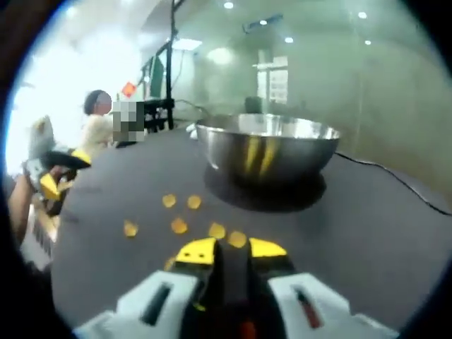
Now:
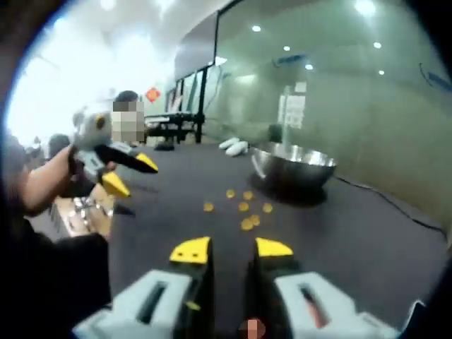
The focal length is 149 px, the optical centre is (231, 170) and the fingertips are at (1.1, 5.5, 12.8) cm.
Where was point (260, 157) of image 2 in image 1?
[209, 137]
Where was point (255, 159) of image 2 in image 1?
[204, 142]
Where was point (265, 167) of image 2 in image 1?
[216, 152]
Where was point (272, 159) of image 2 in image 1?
[227, 137]
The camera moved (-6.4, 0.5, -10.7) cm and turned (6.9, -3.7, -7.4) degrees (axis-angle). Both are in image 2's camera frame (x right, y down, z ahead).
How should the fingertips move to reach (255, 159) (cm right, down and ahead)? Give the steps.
In image 1: (204, 142)
Lens distortion: small
With the camera's turn undone = (204, 142) rotated by (-6.9, 3.7, 7.4) degrees = (217, 158)
Disparity in x = 217 - 255 = -38 px
Pixels from centre = 217 - 231 = -14 px
Depth = (focal length * move right - pixels from centre * move ahead) / disparity = (149 * (-6.4) - (-14) * (-10.7)) / (-38) = (-953.6 - 149.8) / (-38) = -1103.4 / (-38) = 29.0 cm
Right of the camera = (x - centre x) * depth / focal length = (255 - 231) * 29.0 / 149 = 4.7 cm
Down from the camera = (y - centre y) * depth / focal length = (159 - 170) * 29.0 / 149 = -2.1 cm
Offset = (right, down, depth) - fingertips = (4.7, -2.1, 29.0) - (1.1, 5.5, 12.8) = (3.6, -7.6, 16.2) cm
Between the fingers? no
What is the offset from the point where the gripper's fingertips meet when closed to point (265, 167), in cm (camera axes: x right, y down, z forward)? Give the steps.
In image 1: (216, 152)
Lens distortion: small
With the camera's turn undone = (216, 152) rotated by (-6.9, 3.7, 7.4) degrees = (227, 169)
Disparity in x = 227 - 265 = -38 px
Pixels from centre = 227 - 231 = -4 px
Depth = (focal length * move right - pixels from centre * move ahead) / disparity = (149 * (-6.4) - (-4) * (-10.7)) / (-38) = (-953.6 - 42.8) / (-38) = -996.4 / (-38) = 26.2 cm
Right of the camera = (x - centre x) * depth / focal length = (265 - 231) * 26.2 / 149 = 6.0 cm
Down from the camera = (y - centre y) * depth / focal length = (167 - 170) * 26.2 / 149 = -0.5 cm
Offset = (right, down, depth) - fingertips = (6.0, -0.5, 26.2) - (1.1, 5.5, 12.8) = (4.9, -6.0, 13.4) cm
Between the fingers? no
